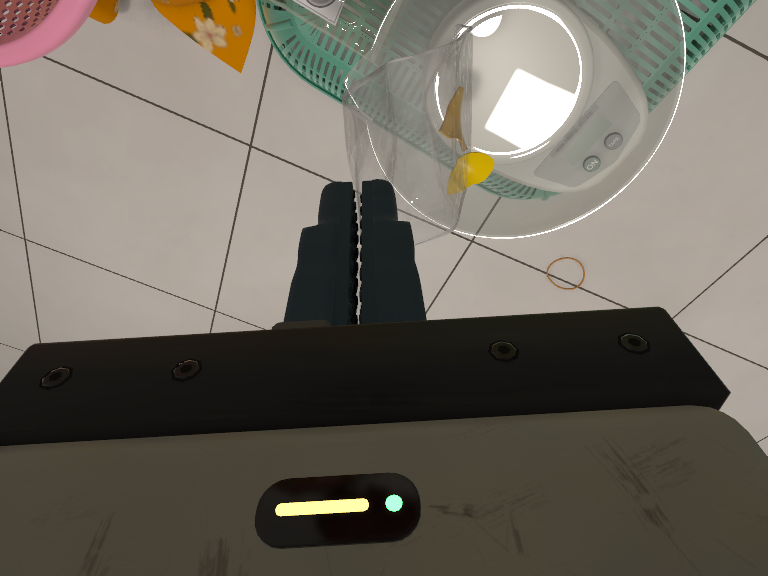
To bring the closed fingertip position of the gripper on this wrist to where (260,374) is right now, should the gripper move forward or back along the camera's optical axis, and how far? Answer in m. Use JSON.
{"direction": "back", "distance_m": 0.090}

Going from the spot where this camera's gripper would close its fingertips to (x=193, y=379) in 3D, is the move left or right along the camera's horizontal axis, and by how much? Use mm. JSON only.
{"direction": "left", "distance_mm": 21}

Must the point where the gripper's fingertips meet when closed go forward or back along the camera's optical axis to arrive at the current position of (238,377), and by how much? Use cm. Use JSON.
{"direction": "back", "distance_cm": 9.0}

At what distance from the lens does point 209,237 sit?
64.7cm

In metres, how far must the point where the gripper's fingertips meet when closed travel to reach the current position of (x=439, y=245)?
0.451

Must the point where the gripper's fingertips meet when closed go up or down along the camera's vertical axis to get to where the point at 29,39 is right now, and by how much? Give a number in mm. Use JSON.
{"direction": "up", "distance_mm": 128}

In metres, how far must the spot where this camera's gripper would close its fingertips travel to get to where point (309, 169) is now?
0.426

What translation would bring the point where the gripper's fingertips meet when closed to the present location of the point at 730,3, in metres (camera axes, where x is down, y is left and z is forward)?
(-0.178, -0.261, 0.172)

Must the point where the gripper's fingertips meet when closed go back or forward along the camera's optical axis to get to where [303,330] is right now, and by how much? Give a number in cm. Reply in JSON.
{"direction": "back", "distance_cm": 8.3}

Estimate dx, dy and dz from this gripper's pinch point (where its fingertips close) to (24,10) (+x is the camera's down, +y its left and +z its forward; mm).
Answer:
(-169, 248, 165)

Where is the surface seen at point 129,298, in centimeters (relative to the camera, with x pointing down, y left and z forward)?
(1.7, 41.6, 74.7)

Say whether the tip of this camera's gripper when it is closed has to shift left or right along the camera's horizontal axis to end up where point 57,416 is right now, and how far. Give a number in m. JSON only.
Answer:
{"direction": "left", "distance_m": 0.039}

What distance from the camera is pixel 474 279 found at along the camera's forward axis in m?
0.630

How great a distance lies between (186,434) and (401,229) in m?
0.079

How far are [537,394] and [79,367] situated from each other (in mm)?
72

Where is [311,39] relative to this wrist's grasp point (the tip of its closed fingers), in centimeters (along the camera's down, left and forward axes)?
(-17.8, 5.2, 21.9)

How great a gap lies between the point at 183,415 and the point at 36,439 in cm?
2.1

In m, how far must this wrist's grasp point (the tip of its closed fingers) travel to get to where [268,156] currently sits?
0.439

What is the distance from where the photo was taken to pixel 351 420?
0.065 metres

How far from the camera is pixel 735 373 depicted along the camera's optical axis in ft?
2.197
